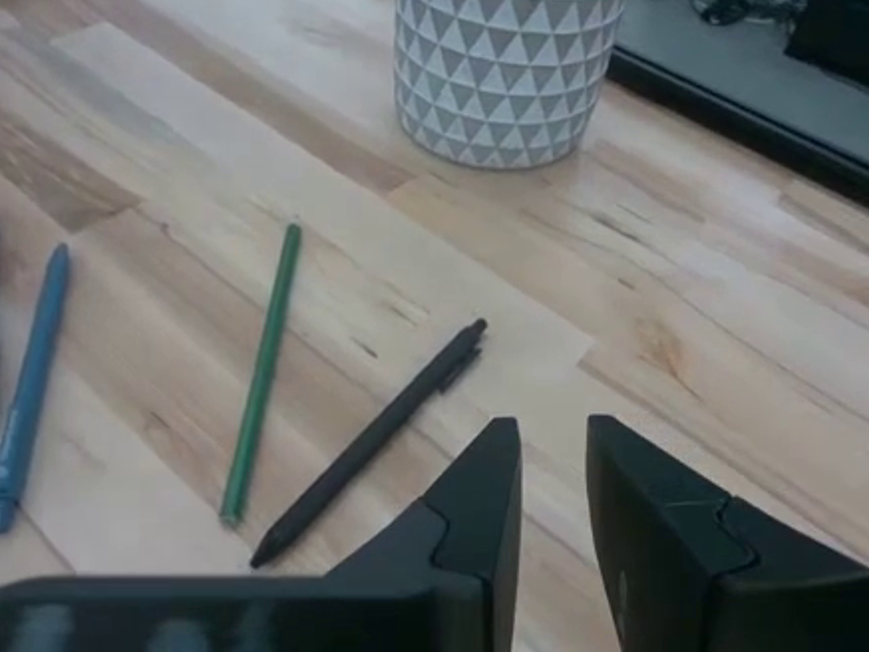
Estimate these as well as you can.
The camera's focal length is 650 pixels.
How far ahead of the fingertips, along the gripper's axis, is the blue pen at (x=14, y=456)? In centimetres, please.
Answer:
Approximately 11.1 centimetres.
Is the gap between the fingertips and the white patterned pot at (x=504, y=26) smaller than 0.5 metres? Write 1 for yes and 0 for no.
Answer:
1
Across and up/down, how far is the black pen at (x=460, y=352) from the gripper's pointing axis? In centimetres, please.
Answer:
In the gripper's own frame, pointing the fingers straight at the black pen at (x=460, y=352) calls for a shift of 2.5 centimetres left and 6.1 centimetres down.
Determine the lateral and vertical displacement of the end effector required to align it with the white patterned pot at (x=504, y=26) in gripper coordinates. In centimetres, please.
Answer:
Move the gripper 0.5 centimetres left and 8.3 centimetres up.
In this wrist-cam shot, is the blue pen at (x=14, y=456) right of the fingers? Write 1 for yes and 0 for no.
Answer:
0
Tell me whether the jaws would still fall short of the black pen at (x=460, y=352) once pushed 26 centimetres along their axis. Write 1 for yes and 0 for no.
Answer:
0
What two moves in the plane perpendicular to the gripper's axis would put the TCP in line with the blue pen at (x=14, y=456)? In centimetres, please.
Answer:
To line the gripper up with the blue pen at (x=14, y=456) in its own frame, it should move 18.9 centimetres left and 7.5 centimetres down.
